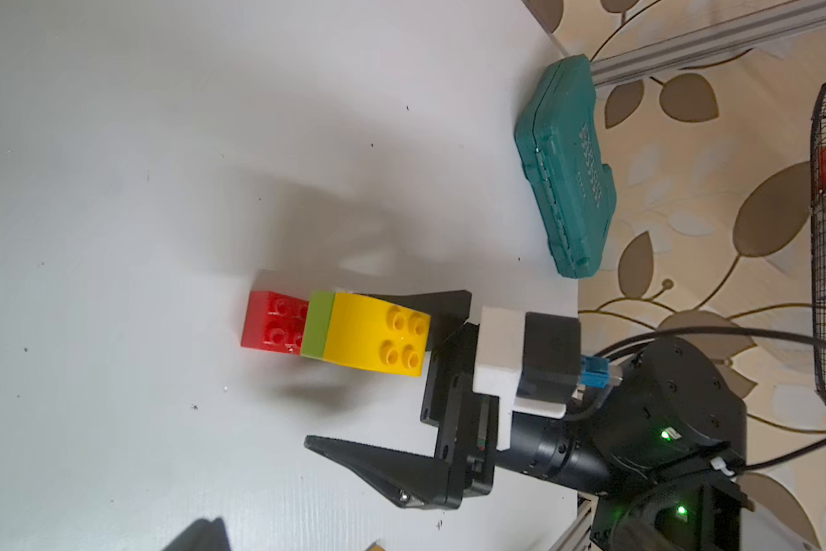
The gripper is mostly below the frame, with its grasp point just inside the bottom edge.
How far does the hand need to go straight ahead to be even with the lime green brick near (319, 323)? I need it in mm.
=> 134 millimeters
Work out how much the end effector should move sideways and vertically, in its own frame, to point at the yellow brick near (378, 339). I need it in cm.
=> Left by 2.1 centimeters, then down by 3.0 centimeters
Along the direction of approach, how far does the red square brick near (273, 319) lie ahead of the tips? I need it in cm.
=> 16.0 centimeters
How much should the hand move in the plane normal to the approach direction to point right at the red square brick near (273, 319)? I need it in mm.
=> Left by 86 millimeters, then down by 40 millimeters
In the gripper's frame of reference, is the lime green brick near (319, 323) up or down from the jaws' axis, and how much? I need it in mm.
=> Down by 27 millimeters
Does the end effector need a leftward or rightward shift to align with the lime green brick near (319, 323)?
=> Left
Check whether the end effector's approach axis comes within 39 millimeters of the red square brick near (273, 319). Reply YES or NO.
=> NO
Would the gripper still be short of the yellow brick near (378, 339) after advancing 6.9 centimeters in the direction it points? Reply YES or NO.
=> YES
